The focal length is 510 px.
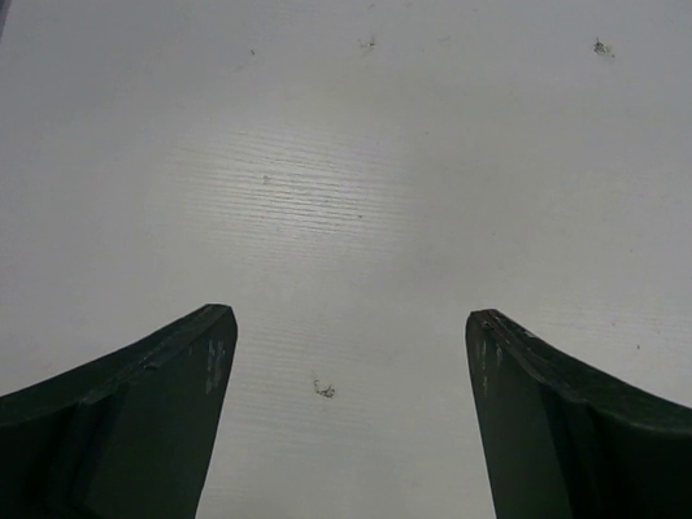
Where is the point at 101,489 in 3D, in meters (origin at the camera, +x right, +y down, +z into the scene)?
(-0.036, 0.034, 0.077)

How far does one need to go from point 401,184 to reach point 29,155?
0.277 metres

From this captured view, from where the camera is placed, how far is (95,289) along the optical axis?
0.364 metres

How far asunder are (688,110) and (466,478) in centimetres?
34.1

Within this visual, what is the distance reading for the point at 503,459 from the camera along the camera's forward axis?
0.112m

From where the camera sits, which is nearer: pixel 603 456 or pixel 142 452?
pixel 603 456

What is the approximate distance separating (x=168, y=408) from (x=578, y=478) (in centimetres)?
7.5

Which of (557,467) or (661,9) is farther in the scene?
(661,9)

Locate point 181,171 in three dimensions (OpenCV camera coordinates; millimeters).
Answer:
(-122, -65, 381)

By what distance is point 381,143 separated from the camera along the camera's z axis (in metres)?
0.389

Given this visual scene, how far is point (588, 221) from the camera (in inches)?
15.02

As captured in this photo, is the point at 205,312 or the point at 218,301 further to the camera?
the point at 218,301

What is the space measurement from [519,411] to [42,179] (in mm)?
389

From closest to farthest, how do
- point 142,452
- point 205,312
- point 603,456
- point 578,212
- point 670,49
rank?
point 603,456 → point 142,452 → point 205,312 → point 578,212 → point 670,49

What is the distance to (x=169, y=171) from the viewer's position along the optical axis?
38.1 cm

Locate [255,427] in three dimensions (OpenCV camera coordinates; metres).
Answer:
(-0.062, 0.115, 0.350)

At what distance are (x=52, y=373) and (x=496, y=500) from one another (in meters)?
0.335

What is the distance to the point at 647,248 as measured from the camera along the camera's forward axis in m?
0.378

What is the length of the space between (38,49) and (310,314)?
0.965 ft

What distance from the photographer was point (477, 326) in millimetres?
139

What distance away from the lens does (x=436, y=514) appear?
1.122 ft

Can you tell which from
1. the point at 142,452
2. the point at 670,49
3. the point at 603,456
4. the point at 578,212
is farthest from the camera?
the point at 670,49

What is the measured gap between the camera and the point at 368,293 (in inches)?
14.48
